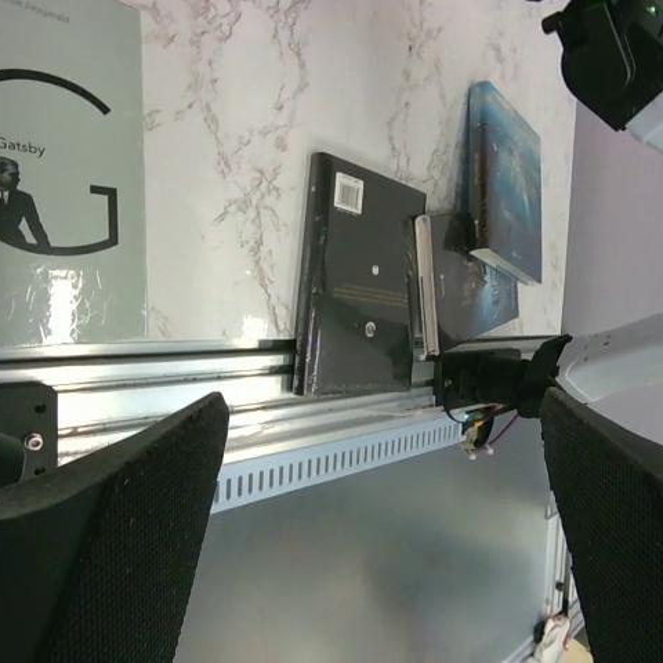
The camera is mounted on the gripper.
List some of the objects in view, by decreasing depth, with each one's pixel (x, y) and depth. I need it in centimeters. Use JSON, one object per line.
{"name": "blue book", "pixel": [504, 171], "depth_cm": 65.4}
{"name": "black hardcover book", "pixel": [463, 299], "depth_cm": 62.9}
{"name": "black hardcover book", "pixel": [358, 286], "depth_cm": 51.8}

